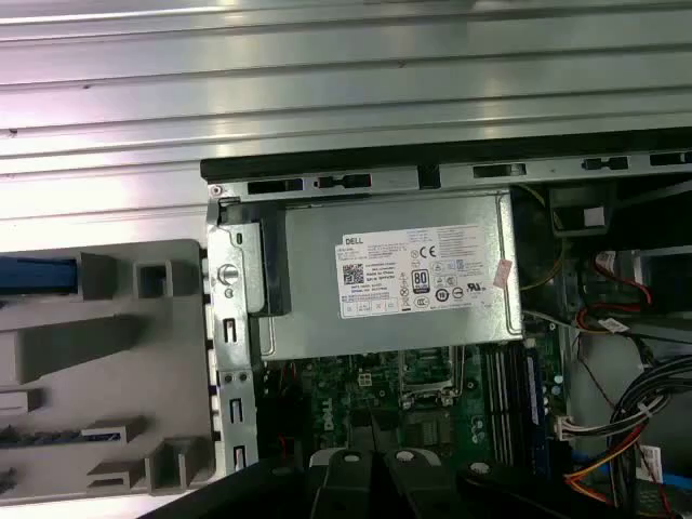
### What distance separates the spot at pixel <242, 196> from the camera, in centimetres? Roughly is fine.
It's about 21 cm away.

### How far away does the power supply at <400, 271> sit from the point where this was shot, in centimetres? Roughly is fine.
Estimated at 22 cm.

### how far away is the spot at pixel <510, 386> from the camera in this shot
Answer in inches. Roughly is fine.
14 in, roughly.

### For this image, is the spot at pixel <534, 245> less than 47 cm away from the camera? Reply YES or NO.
YES

